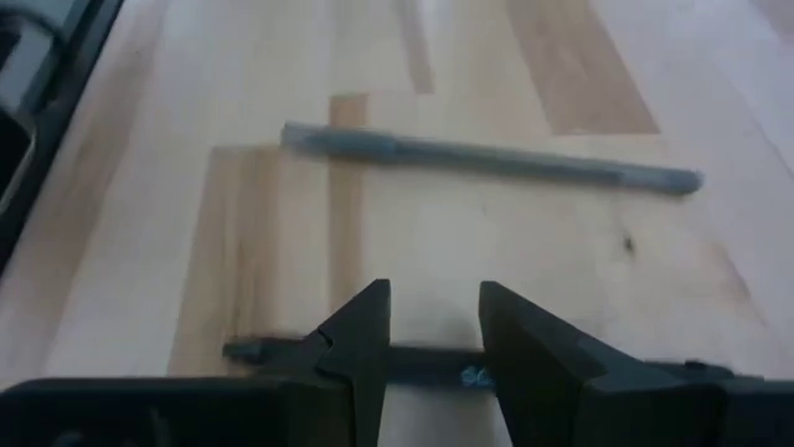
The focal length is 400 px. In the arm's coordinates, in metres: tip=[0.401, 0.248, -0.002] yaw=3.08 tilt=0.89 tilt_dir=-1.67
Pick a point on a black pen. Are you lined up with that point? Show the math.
Black pen: pixel (422, 365)
Spot straight below the gripper: (431, 309)
Gap right in the image ≈ -0.004 m
Gap up in the image ≈ -0.017 m
Image right, in the arm's axes = (cos(yaw), sin(yaw)) = (cos(3.08), sin(3.08)) = (-0.998, 0.062)
Image up, in the arm's axes = (-sin(yaw), cos(yaw)) = (-0.062, -0.998)
Move = gap right * image right + gap up * image up = -0.004 * (-0.998, 0.062) + (-0.017) * (-0.062, -0.998) = (0.005, 0.017) m
New position = tip + move = (0.401, 0.248) + (0.005, 0.017) = (0.406, 0.265) m
Distance to move = sqrt(0.005^2 + 0.017^2) = 0.018 m
Lined up (within 0.02 m)? 0.018 < 0.02, so yes
